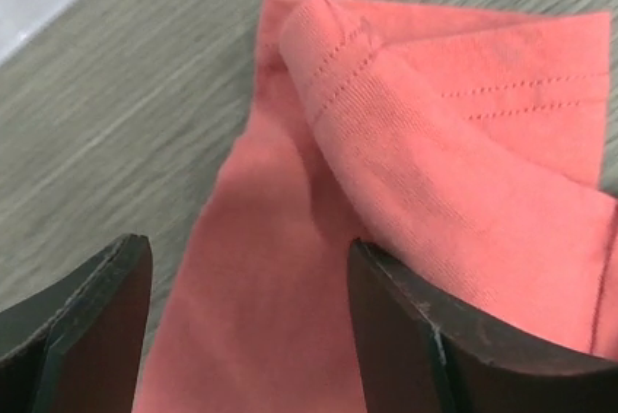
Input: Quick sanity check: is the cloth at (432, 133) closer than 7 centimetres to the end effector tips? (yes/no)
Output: yes
